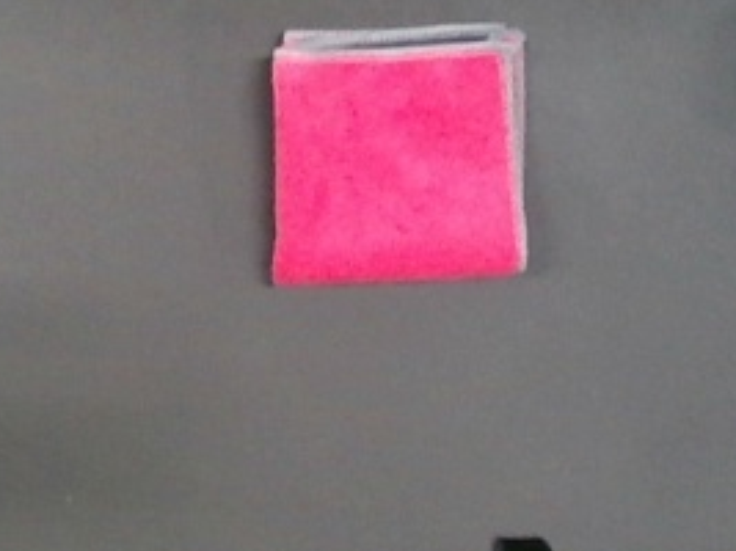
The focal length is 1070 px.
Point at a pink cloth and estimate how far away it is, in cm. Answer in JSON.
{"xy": [395, 119], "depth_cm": 50.5}
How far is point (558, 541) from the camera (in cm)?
54.4
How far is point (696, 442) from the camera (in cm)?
53.5
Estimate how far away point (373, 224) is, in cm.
51.0
